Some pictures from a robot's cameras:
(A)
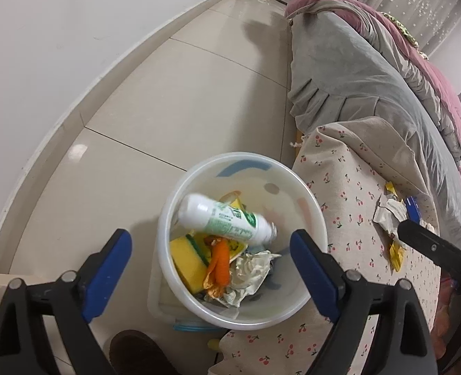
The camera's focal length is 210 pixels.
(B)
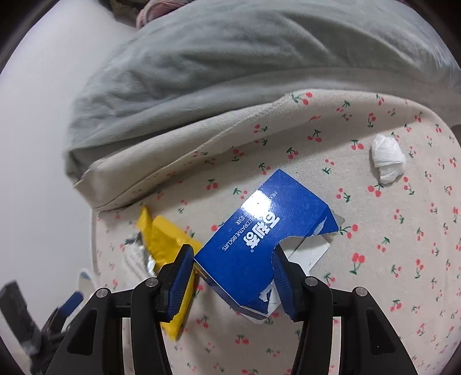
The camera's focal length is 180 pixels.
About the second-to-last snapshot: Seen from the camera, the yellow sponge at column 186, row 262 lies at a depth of 0.210 meters.
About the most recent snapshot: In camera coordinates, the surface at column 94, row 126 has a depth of 0.125 meters.
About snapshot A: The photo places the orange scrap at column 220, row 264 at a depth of 0.200 meters.
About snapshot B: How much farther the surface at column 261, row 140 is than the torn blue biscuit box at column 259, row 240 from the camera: 0.055 meters.
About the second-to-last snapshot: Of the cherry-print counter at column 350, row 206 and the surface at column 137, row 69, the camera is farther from the surface at column 137, row 69.
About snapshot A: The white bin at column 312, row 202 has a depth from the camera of 0.244 meters.
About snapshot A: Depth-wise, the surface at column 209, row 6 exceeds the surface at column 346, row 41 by 0.577 meters.
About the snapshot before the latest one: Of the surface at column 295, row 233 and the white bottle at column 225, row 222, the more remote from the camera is the white bottle at column 225, row 222.
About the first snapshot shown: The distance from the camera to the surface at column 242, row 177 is 0.269 meters.
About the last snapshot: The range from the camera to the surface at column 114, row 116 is 0.124 meters.
